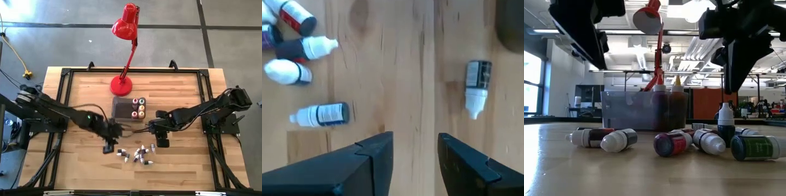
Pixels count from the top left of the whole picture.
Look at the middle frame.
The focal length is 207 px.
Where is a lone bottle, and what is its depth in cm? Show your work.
Location: (476, 88)
Edge pixels: (474, 119), (479, 59)
Apparent size = √((479 - 474)² + (119 - 59)²) = 60 px
Physical size ≈ 4.9 cm
Distance from the camera = focal length · physical size / apparent size = 207 · 4.9 / 60 = 16.9 cm
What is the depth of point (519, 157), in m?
0.19
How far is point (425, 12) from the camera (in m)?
0.18
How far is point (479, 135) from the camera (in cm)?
18.5
